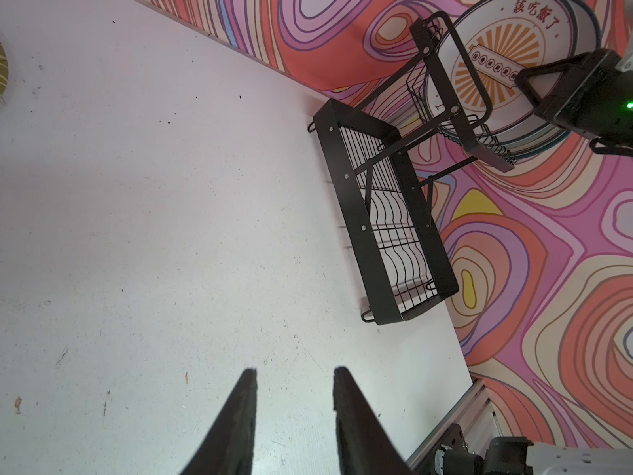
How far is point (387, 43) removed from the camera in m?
0.62

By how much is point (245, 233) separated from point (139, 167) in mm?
148

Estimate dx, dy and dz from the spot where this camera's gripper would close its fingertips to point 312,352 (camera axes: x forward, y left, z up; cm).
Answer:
(28.4, -0.1, -10.3)

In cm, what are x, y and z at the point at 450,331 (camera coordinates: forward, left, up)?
(68.1, -32.2, -21.3)

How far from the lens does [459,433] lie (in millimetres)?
548

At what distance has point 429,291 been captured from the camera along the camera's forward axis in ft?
2.09

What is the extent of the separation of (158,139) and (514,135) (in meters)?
0.51

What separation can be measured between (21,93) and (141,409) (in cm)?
30.9

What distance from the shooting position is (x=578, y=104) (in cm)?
31.9

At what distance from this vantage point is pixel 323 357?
0.39 metres

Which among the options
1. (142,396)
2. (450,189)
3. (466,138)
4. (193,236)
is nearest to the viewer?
(142,396)

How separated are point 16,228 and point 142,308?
0.12 meters

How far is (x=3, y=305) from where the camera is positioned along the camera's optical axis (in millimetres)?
189

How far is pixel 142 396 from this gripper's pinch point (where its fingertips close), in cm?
22.3

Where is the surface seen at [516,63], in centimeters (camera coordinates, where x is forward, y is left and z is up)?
(39.7, -28.1, 23.1)

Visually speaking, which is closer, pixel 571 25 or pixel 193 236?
pixel 193 236

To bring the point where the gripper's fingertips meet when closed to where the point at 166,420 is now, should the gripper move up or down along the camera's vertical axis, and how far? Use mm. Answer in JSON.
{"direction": "down", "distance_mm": 111}

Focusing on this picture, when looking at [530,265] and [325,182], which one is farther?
[530,265]

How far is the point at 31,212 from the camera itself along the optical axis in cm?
21.6

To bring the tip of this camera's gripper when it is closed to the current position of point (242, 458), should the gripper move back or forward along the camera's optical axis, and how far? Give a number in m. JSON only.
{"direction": "back", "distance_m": 0.023}

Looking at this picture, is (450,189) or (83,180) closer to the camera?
(83,180)

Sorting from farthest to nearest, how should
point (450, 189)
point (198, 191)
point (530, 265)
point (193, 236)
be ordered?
point (450, 189), point (530, 265), point (198, 191), point (193, 236)

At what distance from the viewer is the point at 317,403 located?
1.176 feet

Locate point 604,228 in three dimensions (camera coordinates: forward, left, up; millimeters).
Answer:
(568, -560, 17)

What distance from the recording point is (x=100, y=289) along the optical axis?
23.4 centimetres

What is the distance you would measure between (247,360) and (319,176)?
0.34 meters

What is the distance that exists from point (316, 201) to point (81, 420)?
0.40 m
